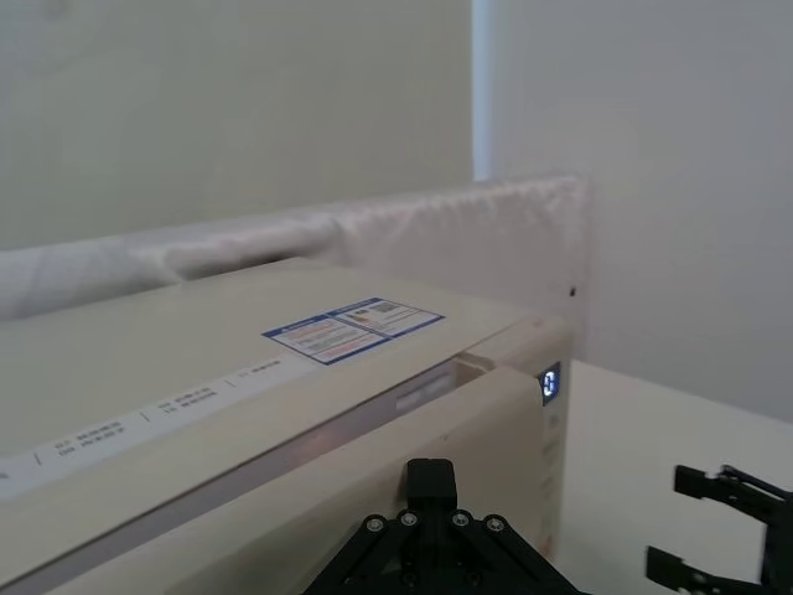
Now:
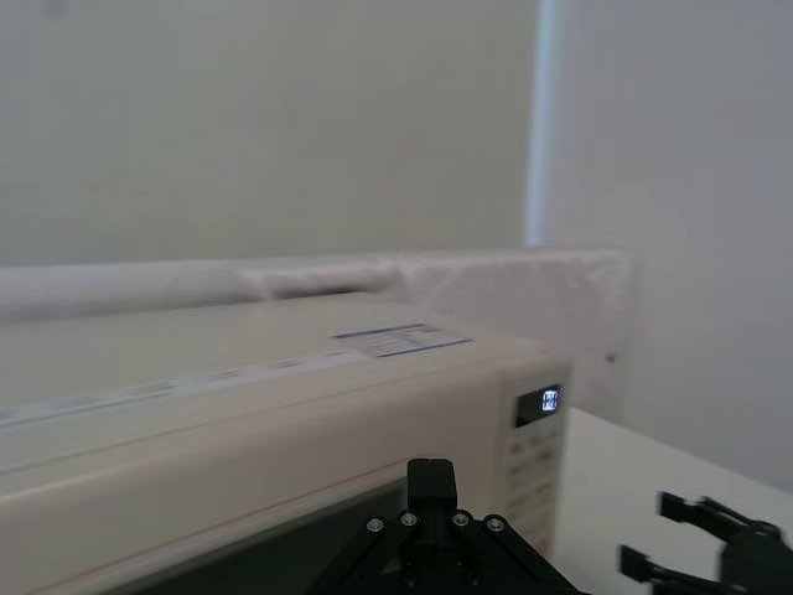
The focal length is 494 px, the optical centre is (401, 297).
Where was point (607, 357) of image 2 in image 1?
[569, 291]
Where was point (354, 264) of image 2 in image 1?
[283, 224]
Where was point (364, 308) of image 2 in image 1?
[302, 280]
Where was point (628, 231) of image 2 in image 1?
[582, 153]
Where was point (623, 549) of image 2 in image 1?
[650, 551]
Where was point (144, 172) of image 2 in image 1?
out of view
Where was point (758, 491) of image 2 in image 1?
[734, 416]
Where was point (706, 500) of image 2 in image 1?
[727, 469]
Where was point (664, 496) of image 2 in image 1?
[679, 469]
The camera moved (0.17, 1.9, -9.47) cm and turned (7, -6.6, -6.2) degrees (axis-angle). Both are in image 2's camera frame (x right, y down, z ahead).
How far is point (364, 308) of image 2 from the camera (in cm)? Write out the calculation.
Same point in image 1: (302, 280)
Lens distortion: small
Without the rotation = (302, 280) rotated by (-7, 6.6, 6.2) degrees = (359, 333)
Parallax in y = 333 − 308 = 25 px
Pixels from centre = 333 − 297 = 36 px
Depth = (focal length × move down − pixels from centre × move ahead) / parallax = (494 × 1.9 − 36 × (-9.47)) / 25 = (938.6 − (-340.92)) / 25 = 1279.52 / 25 = 51.2 cm
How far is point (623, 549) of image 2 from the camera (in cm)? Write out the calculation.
Same point in image 1: (650, 551)
Lens distortion: small
Without the rotation = (650, 551) rotated by (-7, 6.6, 6.2) degrees = (713, 688)
Parallax in y = 688 − 549 = 139 px
Pixels from centre = 688 − 297 = 391 px
Depth = (focal length × move down − pixels from centre × move ahead) / parallax = (494 × 1.9 − 391 × (-9.47)) / 139 = (938.6 − (-3702.77)) / 139 = 4641.37 / 139 = 33.4 cm
